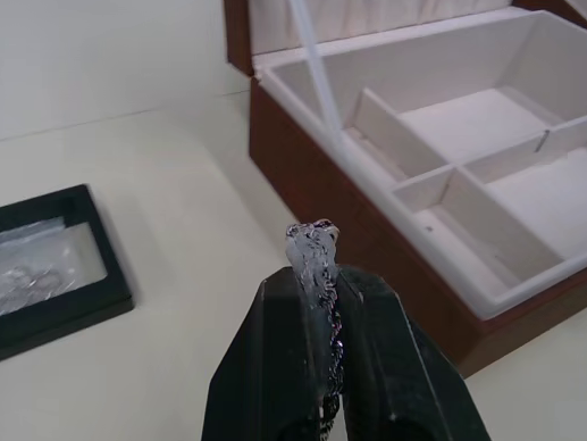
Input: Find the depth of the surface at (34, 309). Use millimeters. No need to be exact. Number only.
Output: 173
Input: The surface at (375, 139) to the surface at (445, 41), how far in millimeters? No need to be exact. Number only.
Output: 78
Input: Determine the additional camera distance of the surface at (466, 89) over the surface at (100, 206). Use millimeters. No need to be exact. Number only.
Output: 75
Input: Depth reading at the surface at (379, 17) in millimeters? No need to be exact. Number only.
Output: 276
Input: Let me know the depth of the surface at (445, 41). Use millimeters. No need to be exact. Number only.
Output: 283
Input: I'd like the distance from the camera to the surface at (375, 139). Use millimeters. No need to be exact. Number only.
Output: 273
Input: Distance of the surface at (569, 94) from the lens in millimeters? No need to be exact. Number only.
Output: 308
